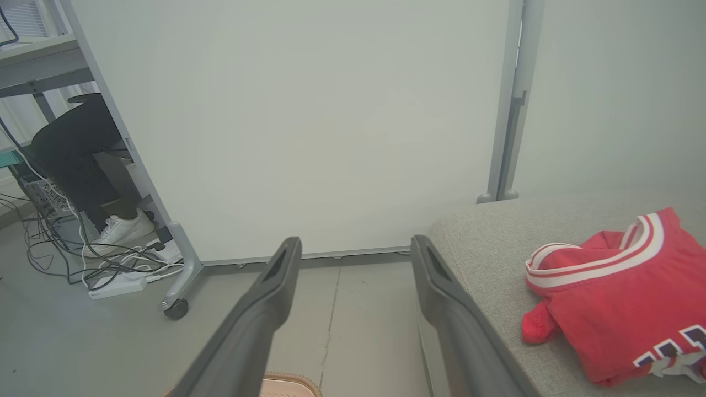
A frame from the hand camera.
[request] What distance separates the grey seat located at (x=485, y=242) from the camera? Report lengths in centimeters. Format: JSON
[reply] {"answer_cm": 40.1}
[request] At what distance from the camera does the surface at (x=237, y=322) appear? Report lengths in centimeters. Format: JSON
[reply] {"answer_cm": 7.0}
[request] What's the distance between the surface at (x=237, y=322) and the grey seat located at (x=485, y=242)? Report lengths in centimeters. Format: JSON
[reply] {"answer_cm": 40.0}
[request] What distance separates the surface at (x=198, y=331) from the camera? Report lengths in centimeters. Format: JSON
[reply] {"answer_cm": 77.6}
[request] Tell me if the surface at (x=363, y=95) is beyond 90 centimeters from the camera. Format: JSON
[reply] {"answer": false}
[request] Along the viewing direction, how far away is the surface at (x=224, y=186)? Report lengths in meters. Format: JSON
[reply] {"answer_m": 0.785}
